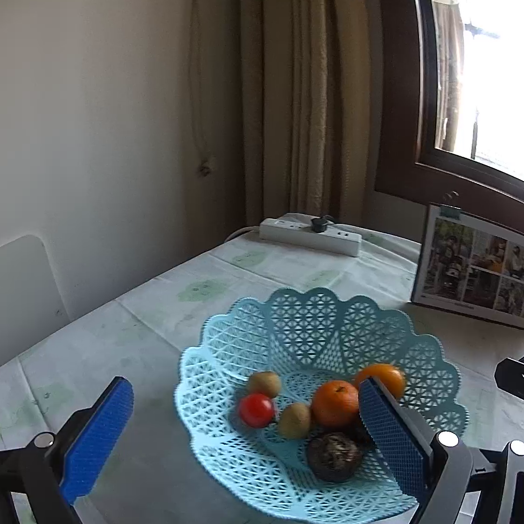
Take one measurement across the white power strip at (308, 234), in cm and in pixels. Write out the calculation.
Actual size: about 18.6 cm
Endpoints: (259, 225), (360, 244)
Apparent size = sqrt((360 - 259)^2 + (244 - 225)^2) = 103 px
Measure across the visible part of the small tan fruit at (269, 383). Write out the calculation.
Actual size: about 2.7 cm
Endpoints: (248, 379), (281, 386)
Apparent size = sqrt((281 - 248)^2 + (386 - 379)^2) = 34 px
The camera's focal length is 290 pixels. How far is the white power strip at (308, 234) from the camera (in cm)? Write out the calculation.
Distance = focal length * actual size / apparent size = 290 * 18.6 / 103 = 52.4 cm
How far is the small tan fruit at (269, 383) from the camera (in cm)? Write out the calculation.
Distance = focal length * actual size / apparent size = 290 * 2.7 / 34 = 23.0 cm
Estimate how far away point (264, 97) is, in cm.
66.1
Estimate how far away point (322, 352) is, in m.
0.27
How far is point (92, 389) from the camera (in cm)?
23.3
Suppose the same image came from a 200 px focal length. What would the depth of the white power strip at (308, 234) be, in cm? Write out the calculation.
Distance = focal length * actual size / apparent size = 200 * 18.6 / 103 = 36.1 cm
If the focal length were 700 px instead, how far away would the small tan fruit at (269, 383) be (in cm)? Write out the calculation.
Distance = focal length * actual size / apparent size = 700 * 2.7 / 34 = 55.6 cm
